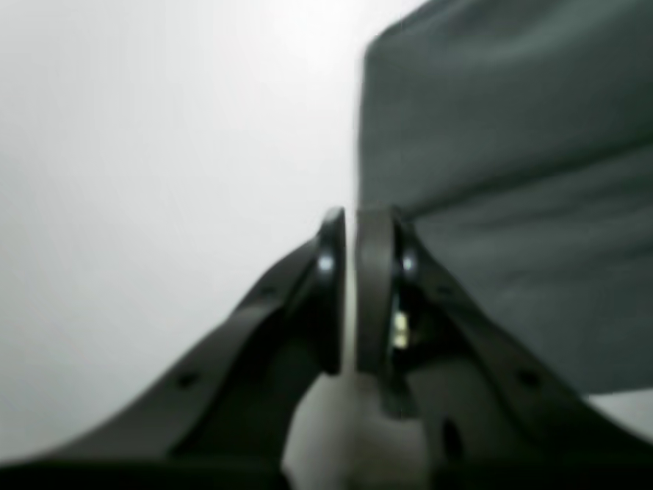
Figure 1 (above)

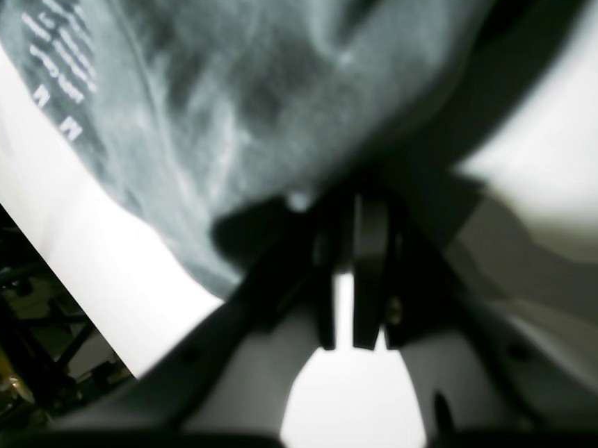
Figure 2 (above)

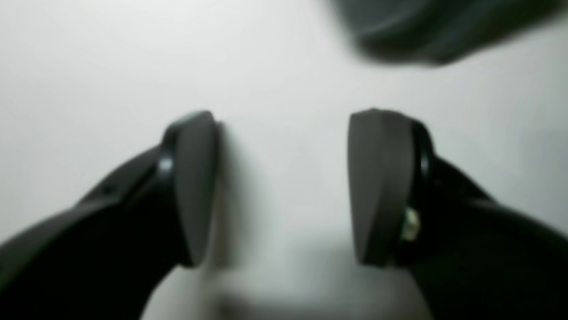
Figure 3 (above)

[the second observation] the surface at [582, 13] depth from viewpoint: 5.6 centimeters
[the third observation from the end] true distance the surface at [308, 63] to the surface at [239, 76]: 2.5 centimeters
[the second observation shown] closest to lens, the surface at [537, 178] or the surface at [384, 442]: the surface at [537, 178]
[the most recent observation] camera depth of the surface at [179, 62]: 12.0 centimeters
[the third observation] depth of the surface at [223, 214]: 13.4 centimeters
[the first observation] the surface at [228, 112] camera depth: 15.2 centimeters
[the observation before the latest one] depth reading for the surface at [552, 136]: 6.5 centimeters
